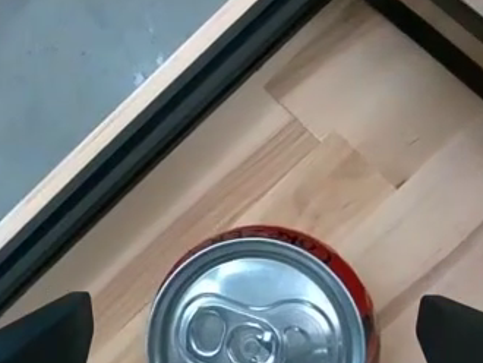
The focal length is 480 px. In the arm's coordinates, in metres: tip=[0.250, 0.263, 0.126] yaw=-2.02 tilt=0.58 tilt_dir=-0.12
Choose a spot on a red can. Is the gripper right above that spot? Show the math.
Red can: at (252, 347)
Spot straight below the gripper: (260, 314)
Gap right in the image ≈ -0.002 m
Gap up in the image ≈ -0.008 m
Image right, in the arm's axes = (cos(yaw), sin(yaw)) = (cos(-2.02), sin(-2.02)) = (-0.434, -0.901)
Image up, in the arm's axes = (-sin(yaw), cos(yaw)) = (0.901, -0.434)
Move = gap right × image right + gap up × image up = -0.002 × (-0.434, -0.901) + (-0.008) × (0.901, -0.434) = (-0.006, 0.005) m
Goal = tip + move = (0.250, 0.263) + (-0.006, 0.005) = (0.244, 0.268) m
Distance to move = √((-0.006)² + 0.005²) = 0.008 m
Lined up (within 0.02 m)? 0.008 < 0.02, so yes
